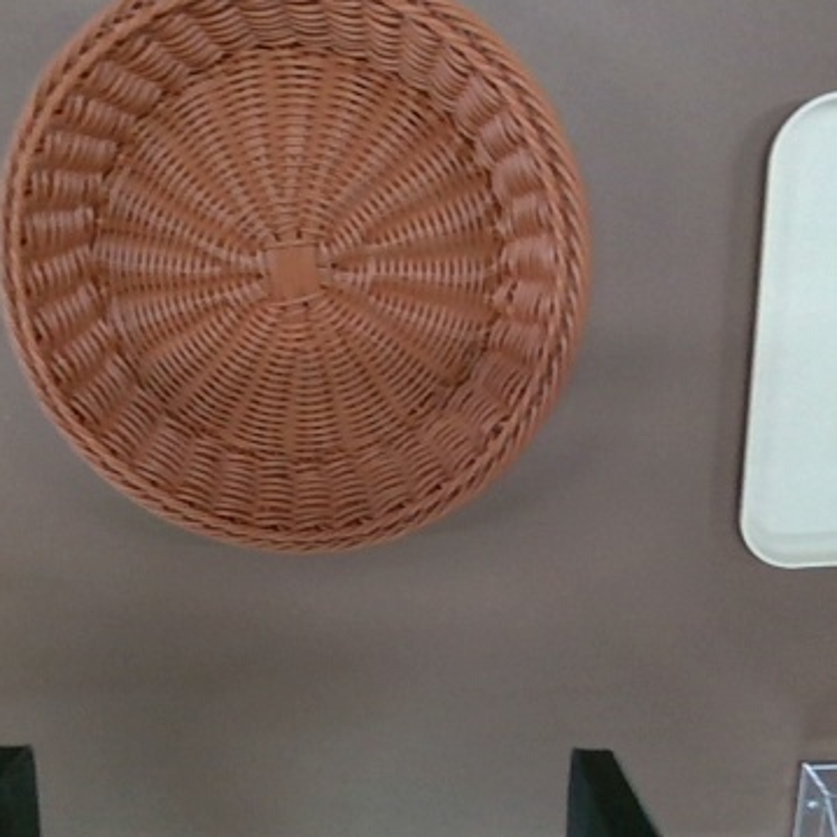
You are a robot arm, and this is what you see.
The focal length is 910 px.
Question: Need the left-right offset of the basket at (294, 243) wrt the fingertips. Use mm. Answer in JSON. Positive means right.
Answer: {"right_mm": -29}

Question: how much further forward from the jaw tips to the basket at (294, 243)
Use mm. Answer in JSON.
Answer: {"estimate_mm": 340}

